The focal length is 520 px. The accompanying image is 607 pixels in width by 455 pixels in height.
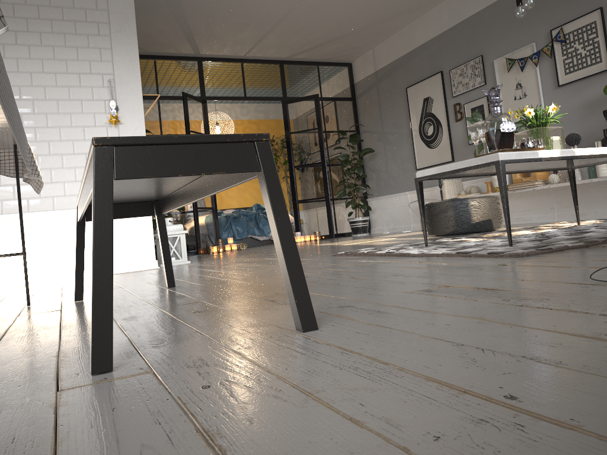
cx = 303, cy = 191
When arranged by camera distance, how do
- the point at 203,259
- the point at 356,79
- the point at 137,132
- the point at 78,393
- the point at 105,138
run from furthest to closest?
the point at 356,79 → the point at 203,259 → the point at 137,132 → the point at 105,138 → the point at 78,393

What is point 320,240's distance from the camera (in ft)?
26.1

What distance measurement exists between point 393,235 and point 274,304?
17.5 ft

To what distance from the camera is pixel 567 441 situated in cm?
50

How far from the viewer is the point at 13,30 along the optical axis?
447 cm

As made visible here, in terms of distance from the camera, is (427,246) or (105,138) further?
(427,246)

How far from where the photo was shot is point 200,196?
183 cm

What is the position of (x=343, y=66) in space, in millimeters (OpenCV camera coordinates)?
(696, -2175, 9116)

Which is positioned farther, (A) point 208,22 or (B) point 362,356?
(A) point 208,22

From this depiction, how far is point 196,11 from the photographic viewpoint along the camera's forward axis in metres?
6.43

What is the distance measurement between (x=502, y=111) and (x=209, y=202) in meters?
4.20

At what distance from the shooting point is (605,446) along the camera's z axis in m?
0.48

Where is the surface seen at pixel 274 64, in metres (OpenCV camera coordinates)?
(-0.47, -2.08, 8.57)

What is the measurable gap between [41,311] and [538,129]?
2863 mm

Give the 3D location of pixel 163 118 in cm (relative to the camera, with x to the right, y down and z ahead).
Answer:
(-207, -107, 773)

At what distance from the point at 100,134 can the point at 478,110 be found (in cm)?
441

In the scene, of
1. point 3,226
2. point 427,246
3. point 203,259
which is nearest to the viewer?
point 427,246

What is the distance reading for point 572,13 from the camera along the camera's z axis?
5.27 m

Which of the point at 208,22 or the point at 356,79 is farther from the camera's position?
the point at 356,79

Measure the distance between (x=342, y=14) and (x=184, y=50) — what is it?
2.40 metres

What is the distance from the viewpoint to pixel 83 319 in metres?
1.76

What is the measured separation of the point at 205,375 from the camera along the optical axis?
87 cm

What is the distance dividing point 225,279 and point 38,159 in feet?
8.44
